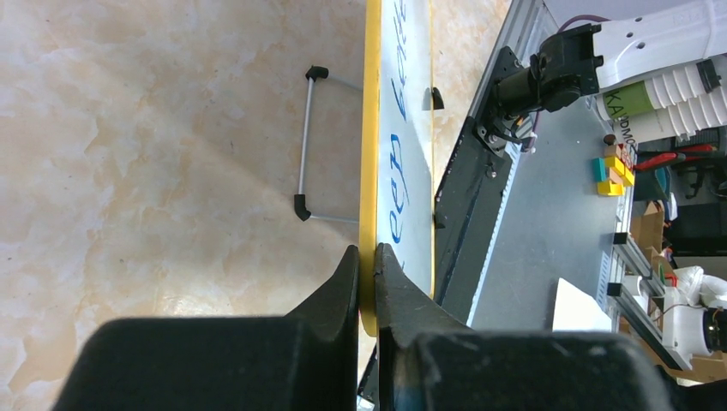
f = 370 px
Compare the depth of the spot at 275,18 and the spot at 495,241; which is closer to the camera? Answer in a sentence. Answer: The spot at 275,18 is nearer the lens.
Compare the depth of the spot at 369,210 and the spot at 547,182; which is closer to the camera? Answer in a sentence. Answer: The spot at 369,210 is nearer the lens.
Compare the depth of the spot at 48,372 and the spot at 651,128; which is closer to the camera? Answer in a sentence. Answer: The spot at 48,372 is nearer the lens.
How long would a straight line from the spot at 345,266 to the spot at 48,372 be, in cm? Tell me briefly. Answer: Looks like 23.6 centimetres.
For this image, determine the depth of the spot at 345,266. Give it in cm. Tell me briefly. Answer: About 11.7 centimetres.
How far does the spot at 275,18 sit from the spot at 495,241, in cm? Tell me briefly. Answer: Around 40.2 centimetres, point to point.
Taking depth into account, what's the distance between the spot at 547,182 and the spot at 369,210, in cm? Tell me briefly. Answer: 60.7 centimetres or so.
